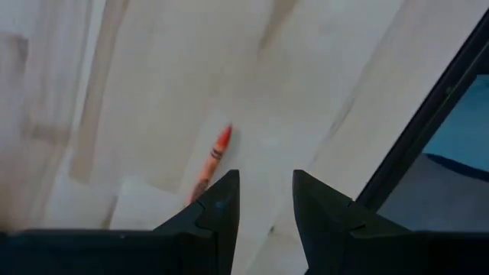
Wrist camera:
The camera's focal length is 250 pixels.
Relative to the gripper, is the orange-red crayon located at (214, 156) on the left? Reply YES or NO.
YES
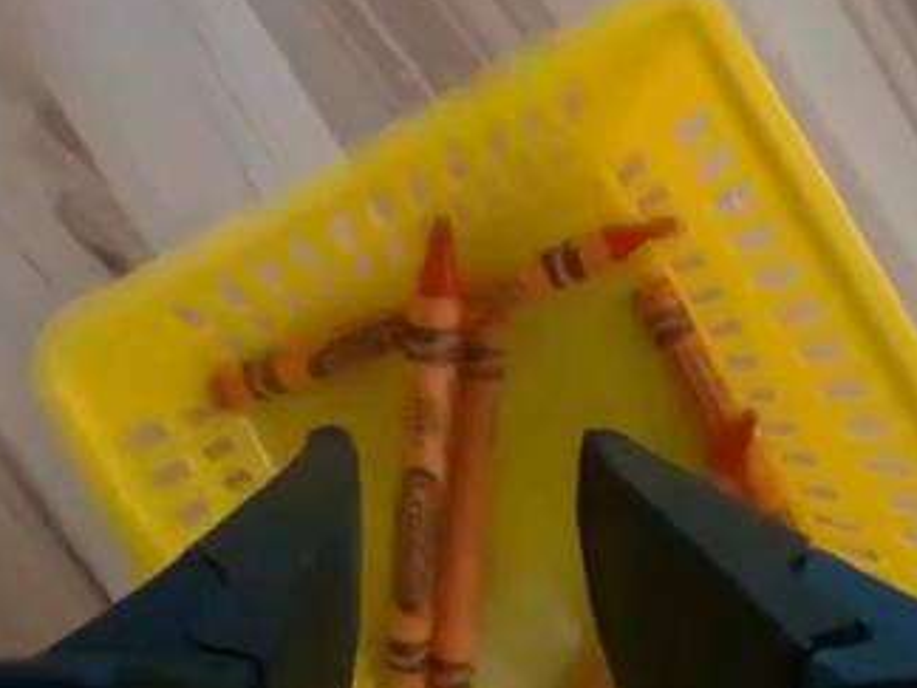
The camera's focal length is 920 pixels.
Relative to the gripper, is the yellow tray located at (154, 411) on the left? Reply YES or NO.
YES
